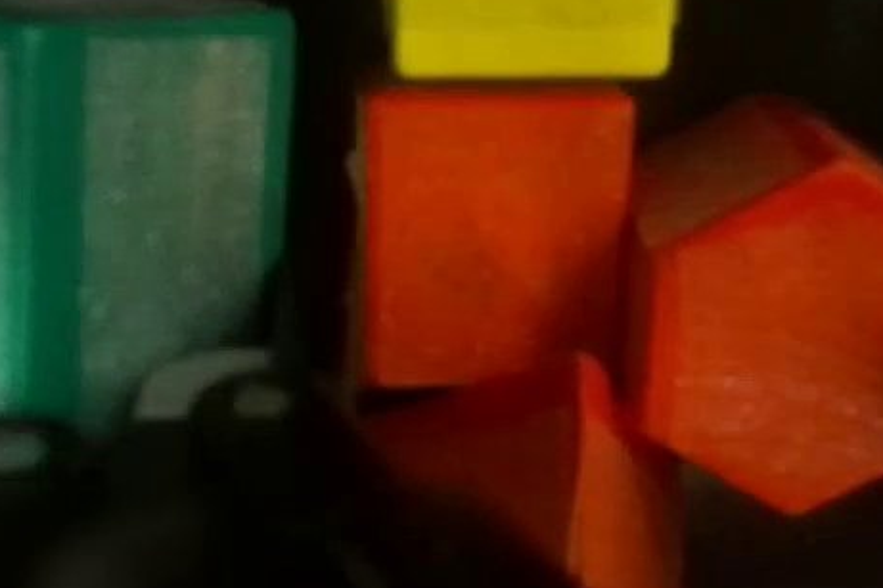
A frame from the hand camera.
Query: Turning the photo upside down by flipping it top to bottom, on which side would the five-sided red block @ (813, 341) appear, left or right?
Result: right
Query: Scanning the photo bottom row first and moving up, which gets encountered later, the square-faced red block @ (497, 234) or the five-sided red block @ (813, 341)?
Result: the square-faced red block
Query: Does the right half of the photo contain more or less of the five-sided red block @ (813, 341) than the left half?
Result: more
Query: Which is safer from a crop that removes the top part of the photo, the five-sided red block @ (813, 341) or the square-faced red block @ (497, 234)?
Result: the five-sided red block
